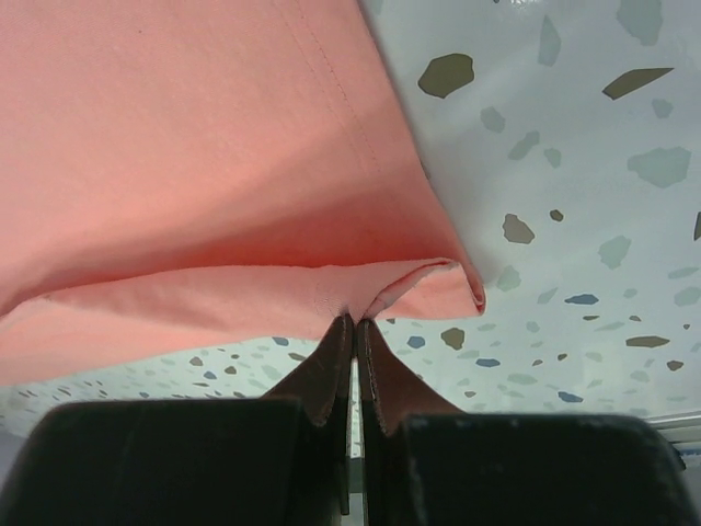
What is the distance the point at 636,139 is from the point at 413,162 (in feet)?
0.263

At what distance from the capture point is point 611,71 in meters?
0.136

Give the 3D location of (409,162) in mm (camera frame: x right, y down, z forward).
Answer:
(20, -43, 174)

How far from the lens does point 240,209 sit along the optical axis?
21.2 cm

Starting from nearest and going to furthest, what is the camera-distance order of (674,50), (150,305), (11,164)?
(674,50), (11,164), (150,305)

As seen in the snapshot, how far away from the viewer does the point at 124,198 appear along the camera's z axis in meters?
0.220

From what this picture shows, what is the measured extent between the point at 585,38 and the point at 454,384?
252 mm

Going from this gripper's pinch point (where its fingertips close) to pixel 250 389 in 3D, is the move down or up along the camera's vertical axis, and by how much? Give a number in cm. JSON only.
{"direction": "down", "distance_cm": 9.5}

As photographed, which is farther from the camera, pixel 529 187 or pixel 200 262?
pixel 200 262

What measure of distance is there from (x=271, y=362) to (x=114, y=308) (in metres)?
0.123

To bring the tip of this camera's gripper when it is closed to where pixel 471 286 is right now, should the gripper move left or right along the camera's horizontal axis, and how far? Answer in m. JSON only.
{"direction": "right", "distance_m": 0.059}

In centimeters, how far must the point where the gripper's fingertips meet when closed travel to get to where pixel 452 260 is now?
7.5

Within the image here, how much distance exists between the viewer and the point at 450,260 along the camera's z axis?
20.5 cm

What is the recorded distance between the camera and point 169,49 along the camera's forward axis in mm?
156

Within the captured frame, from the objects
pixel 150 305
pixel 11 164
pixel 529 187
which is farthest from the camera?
pixel 150 305

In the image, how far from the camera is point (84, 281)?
11.29 inches

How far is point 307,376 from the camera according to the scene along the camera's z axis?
89 millimetres

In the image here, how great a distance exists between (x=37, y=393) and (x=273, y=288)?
0.507 meters

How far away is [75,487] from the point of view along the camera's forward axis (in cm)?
3.0

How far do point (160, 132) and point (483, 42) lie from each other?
0.135 m

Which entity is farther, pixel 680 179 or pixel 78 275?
pixel 78 275

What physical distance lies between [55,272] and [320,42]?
250 millimetres

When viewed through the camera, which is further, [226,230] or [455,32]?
[226,230]

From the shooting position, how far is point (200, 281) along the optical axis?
250mm

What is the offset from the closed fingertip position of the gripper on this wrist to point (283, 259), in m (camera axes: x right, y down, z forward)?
(-0.040, -0.024, 0.083)

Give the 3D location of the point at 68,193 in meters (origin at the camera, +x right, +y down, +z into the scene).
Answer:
(-0.153, -0.040, 0.225)

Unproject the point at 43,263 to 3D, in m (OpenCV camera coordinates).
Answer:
(-0.209, -0.004, 0.282)
